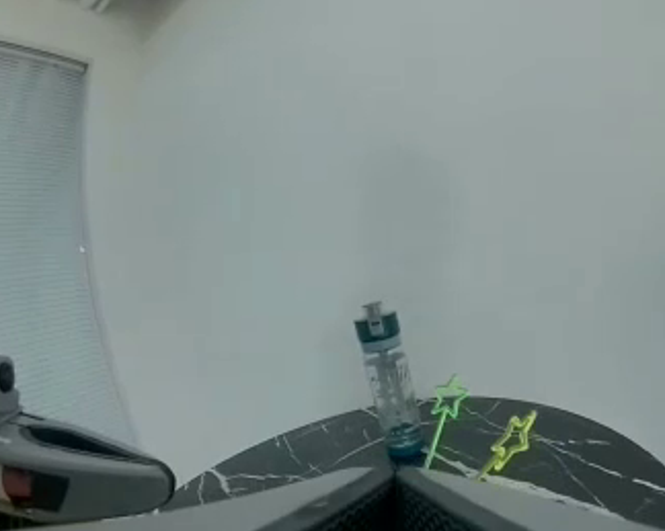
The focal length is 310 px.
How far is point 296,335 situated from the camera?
2.937 feet

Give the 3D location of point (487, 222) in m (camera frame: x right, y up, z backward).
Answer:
(0.359, 0.112, -0.674)

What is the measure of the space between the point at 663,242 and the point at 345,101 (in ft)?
2.924

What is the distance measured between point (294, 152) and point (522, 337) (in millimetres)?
795

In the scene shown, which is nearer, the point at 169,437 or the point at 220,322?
the point at 220,322

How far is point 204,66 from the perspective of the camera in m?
1.103

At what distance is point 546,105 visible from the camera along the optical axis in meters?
0.602

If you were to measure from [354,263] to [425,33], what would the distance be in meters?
0.662

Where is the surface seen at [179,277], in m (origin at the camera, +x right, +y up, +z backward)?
(-0.541, -0.032, -1.089)

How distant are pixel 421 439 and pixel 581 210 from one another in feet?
2.018

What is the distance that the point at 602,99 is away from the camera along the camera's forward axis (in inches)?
21.07

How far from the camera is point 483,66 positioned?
0.674 m

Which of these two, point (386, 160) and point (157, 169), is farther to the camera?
point (157, 169)

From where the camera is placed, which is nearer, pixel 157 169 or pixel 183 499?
pixel 183 499

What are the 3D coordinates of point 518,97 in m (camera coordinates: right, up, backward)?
(0.423, 0.428, -0.635)

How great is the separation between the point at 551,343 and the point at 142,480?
0.772m

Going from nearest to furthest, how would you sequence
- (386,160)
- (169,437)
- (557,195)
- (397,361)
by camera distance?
(397,361), (557,195), (386,160), (169,437)

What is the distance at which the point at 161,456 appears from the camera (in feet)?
3.864

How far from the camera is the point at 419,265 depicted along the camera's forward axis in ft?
2.455

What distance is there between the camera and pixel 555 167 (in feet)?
1.959

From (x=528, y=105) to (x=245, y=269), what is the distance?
894 mm

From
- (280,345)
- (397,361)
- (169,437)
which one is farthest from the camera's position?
(169,437)

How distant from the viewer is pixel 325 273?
2.825 feet
